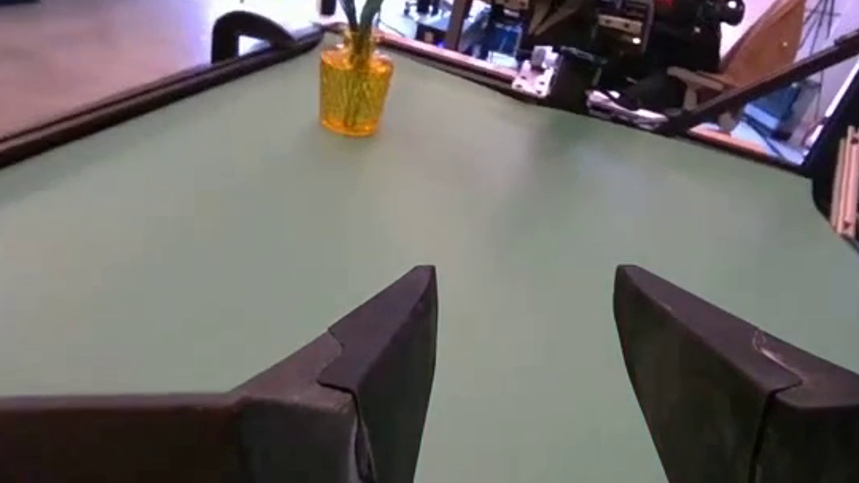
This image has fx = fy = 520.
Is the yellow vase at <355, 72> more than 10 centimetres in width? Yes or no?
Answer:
No.
